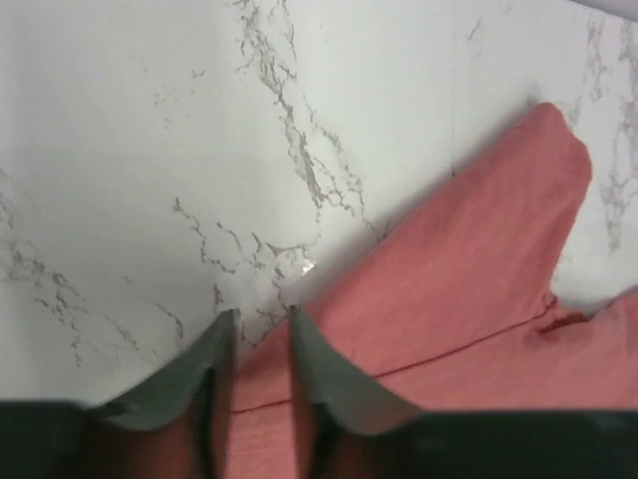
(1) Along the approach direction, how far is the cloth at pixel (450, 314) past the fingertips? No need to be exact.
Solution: 3 cm
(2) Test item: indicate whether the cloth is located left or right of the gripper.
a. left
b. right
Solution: b
